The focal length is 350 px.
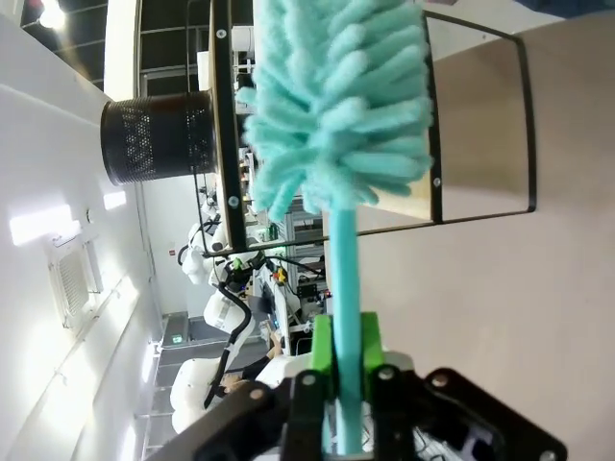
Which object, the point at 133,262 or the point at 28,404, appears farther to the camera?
the point at 133,262

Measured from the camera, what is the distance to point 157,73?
527.1cm

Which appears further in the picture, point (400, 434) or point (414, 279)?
point (414, 279)

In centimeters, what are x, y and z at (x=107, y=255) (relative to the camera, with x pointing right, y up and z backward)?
(-231.9, -19.0, -377.6)

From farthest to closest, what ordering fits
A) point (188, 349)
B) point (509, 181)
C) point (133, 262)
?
point (188, 349) > point (133, 262) > point (509, 181)

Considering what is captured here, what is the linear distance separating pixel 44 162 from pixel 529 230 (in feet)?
10.462

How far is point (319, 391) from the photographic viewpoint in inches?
3.84

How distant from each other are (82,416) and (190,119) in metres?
2.999

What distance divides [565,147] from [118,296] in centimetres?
454.6

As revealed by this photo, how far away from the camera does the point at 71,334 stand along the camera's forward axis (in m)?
2.467

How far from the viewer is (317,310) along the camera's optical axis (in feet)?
8.955

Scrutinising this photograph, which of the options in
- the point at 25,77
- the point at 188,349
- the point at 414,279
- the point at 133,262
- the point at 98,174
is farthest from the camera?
the point at 188,349

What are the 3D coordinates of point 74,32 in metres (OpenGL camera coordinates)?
(-3.629, 3.347, -4.057)

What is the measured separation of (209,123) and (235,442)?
0.912ft

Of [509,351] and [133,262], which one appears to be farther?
[133,262]

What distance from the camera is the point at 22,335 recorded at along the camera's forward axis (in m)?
1.710

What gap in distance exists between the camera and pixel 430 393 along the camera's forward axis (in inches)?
3.59

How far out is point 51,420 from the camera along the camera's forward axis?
5.737 ft

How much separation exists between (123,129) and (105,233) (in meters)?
4.187

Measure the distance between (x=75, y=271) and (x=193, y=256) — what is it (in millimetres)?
1604

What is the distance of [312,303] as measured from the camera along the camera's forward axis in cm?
272.6

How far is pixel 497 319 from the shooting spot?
413 millimetres

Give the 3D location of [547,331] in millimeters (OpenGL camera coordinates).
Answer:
(289, -107, -328)
